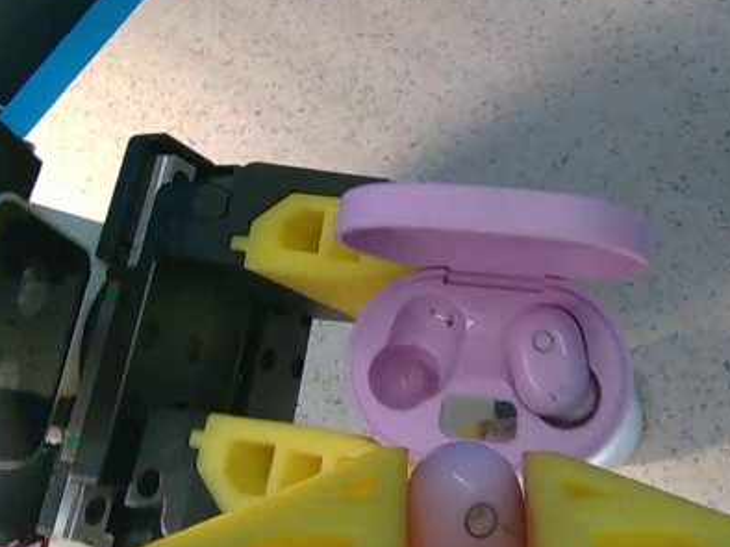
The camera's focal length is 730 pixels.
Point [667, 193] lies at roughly thirty-five centimetres from the camera.
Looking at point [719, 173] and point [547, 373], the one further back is point [719, 173].
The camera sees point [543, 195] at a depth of twelve centimetres.
